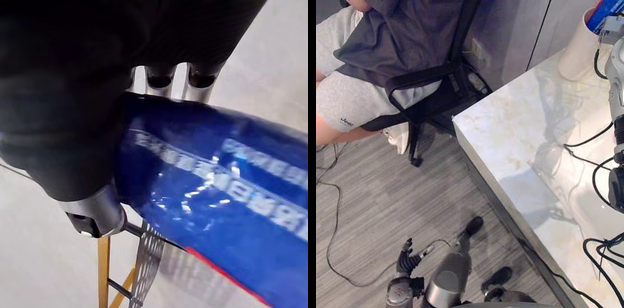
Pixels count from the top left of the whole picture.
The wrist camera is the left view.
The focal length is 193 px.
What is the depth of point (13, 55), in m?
0.041
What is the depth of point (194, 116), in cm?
7.7
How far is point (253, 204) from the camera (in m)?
0.062
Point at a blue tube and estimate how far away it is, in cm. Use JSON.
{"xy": [214, 192], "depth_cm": 6.8}
